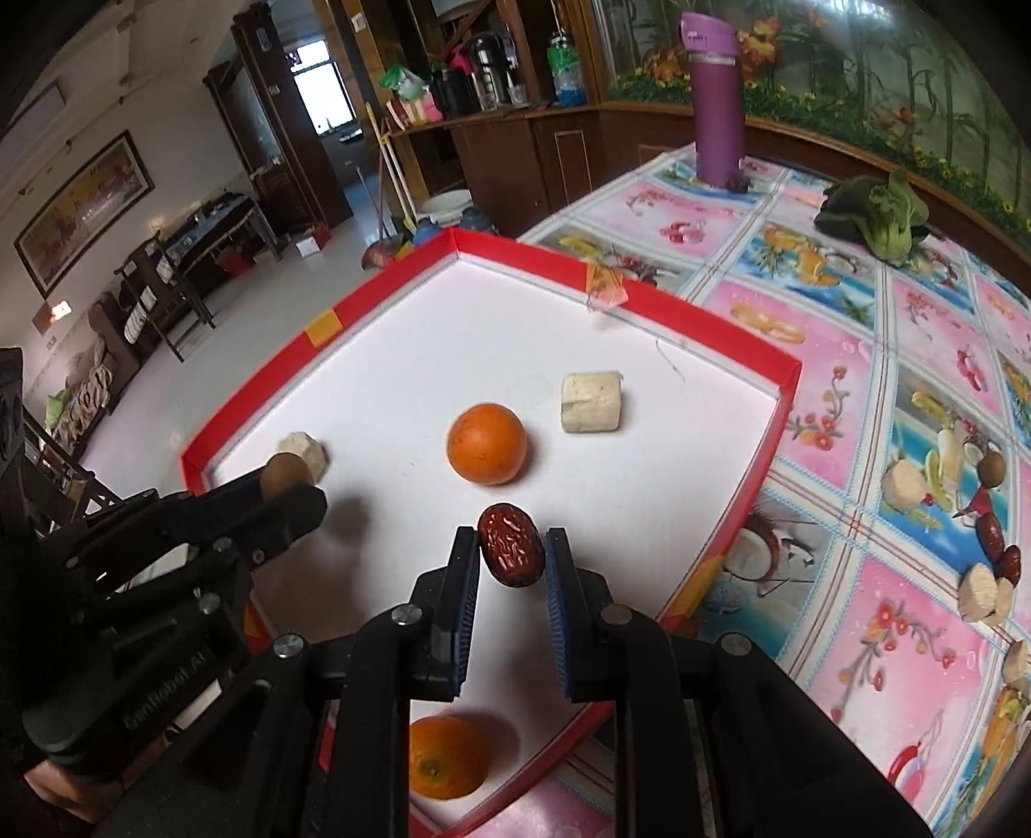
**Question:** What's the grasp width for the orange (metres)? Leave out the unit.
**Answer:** 0.033

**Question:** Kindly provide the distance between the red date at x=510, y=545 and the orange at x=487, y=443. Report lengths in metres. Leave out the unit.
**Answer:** 0.046

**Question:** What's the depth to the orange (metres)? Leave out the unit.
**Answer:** 0.147

